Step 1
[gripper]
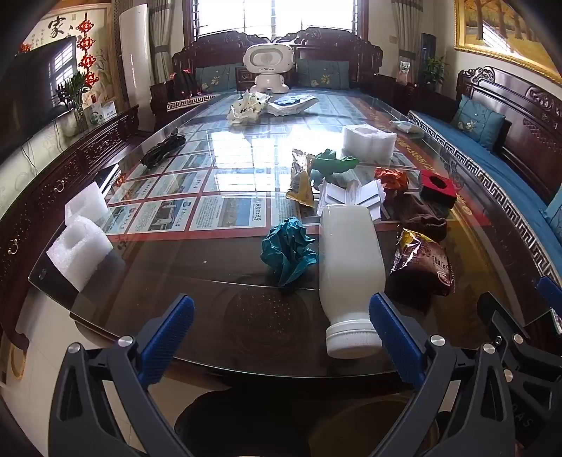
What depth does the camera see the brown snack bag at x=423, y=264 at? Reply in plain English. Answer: About 16.9 cm.
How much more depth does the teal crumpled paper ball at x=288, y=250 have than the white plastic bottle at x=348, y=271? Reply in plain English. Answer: Looks like 4.6 cm.
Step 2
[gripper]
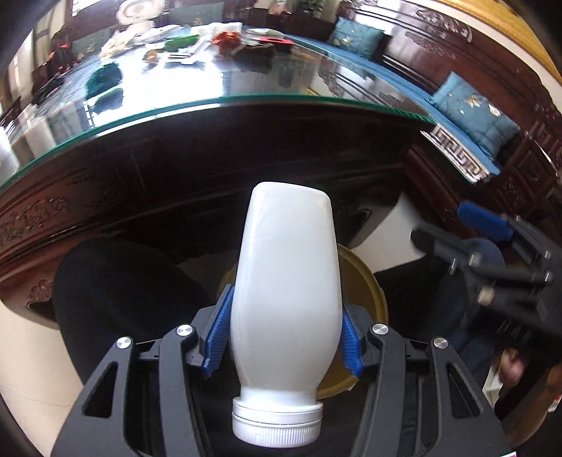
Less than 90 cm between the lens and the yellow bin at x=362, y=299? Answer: yes
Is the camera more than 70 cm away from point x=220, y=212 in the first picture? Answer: no
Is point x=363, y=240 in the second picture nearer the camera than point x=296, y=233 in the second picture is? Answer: no
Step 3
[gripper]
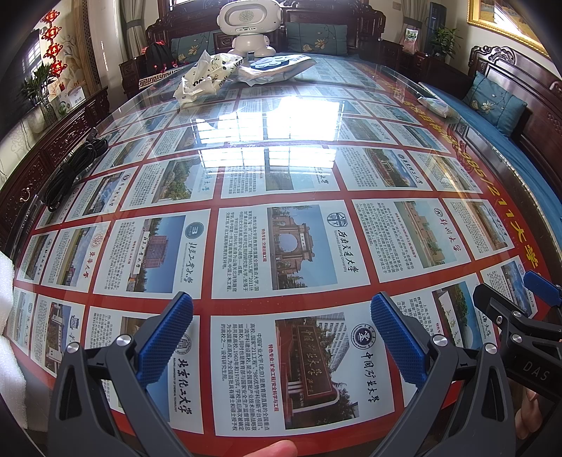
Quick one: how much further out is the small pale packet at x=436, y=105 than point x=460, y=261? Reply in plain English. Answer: Depth difference is 19.6 cm.
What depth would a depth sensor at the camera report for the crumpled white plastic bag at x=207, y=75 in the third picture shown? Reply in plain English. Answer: Around 29.4 cm.
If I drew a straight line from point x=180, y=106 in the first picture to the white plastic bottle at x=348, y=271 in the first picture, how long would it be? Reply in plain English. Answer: Roughly 200.5 cm in a straight line.
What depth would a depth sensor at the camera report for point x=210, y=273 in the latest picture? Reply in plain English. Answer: Roughly 12.8 cm.
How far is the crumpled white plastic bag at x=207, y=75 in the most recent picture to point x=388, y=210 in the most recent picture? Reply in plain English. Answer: I get 36.8 cm.
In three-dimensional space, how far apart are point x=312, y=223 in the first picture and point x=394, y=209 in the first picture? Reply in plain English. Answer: I'd say 12.3 cm.
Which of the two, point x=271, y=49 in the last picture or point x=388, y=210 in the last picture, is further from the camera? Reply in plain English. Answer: The more distant is point x=271, y=49 in the last picture.
